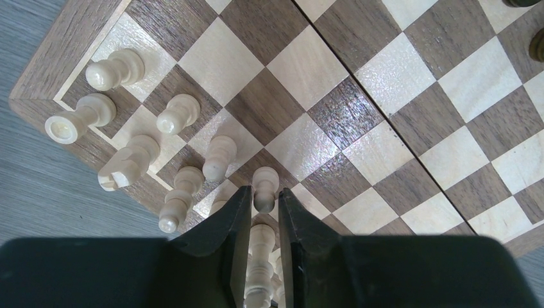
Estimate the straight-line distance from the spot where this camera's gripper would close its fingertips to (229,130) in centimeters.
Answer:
3.7

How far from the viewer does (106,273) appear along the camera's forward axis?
31 mm

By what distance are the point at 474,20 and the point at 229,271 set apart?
0.14 metres

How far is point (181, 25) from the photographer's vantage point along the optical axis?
126mm

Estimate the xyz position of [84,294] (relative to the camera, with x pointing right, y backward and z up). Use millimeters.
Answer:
(-20, -30, -15)

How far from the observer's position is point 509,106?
14.0 cm

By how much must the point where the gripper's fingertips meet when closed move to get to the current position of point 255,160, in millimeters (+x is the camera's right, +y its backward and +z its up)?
(-5, -8, 16)

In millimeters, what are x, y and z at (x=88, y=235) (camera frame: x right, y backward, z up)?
(-144, -220, -63)

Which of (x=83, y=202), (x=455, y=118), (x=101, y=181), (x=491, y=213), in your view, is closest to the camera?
(x=101, y=181)

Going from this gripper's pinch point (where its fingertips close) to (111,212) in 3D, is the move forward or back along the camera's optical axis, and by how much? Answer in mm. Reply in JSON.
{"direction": "forward", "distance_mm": 59}

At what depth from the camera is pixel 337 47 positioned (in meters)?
0.13

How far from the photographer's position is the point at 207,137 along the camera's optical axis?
152 millimetres

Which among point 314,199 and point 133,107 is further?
point 314,199

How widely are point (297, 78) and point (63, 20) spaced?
0.368ft

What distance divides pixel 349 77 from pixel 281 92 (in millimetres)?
34

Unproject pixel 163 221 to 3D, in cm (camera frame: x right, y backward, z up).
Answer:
(-4.8, -12.6, -2.9)

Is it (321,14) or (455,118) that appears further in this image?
(455,118)

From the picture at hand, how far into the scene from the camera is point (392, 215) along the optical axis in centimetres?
17.3

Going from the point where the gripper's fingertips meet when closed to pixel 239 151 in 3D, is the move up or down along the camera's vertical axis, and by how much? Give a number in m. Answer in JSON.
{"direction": "up", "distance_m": 0.021}

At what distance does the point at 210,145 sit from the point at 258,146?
0.03 metres

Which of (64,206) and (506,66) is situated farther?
(64,206)

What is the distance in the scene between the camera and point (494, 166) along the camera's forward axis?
0.15 meters

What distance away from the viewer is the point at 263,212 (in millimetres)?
139

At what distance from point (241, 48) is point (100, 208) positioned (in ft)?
0.54

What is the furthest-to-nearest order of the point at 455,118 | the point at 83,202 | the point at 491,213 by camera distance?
the point at 83,202
the point at 491,213
the point at 455,118

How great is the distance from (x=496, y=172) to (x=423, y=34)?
0.09 meters

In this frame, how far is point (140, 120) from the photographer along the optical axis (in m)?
0.15
